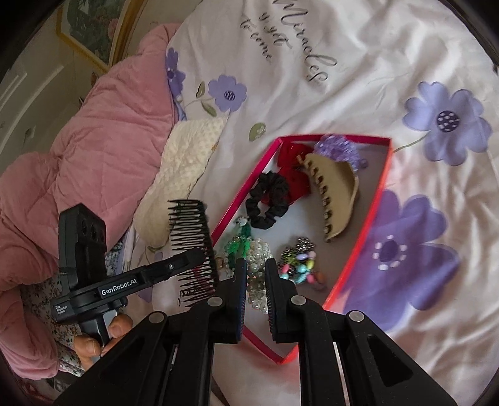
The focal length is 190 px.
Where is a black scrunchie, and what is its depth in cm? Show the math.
Location: (274, 184)
Endpoints: (255, 227), (281, 175)
Span in the image = √((281 − 255)² + (227 − 175)²) = 58 px
Physical span ≈ 8.4 cm
Distance from the camera = focal length × physical span ÷ span in the image = 190 × 8.4 ÷ 58 = 27.5 cm
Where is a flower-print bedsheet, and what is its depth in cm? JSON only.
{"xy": [278, 89], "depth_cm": 38.9}
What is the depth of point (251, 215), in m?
0.277
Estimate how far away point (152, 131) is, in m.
0.565
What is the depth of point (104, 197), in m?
0.443
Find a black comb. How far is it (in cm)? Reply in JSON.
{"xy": [189, 229], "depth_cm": 20.8}
